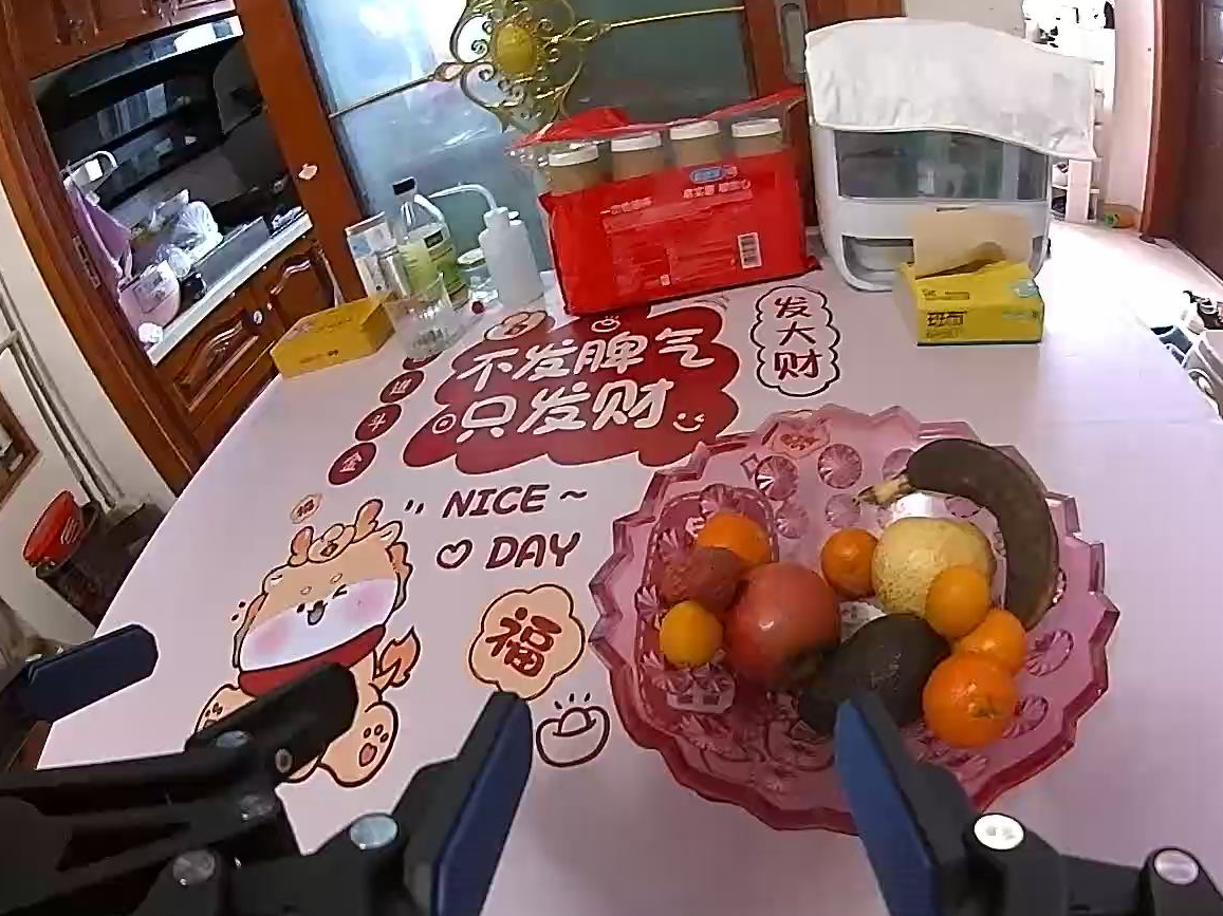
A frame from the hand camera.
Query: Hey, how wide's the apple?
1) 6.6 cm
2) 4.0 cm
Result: 1
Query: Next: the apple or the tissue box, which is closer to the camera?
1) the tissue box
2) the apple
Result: 2
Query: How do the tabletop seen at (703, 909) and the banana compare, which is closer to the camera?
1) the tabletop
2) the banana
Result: 1
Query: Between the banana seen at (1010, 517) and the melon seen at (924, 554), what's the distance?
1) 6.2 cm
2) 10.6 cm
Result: 1
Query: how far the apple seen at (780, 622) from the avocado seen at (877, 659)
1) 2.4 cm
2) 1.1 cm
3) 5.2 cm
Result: 3
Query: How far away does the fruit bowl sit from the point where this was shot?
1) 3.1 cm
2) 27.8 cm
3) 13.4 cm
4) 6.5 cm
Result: 2
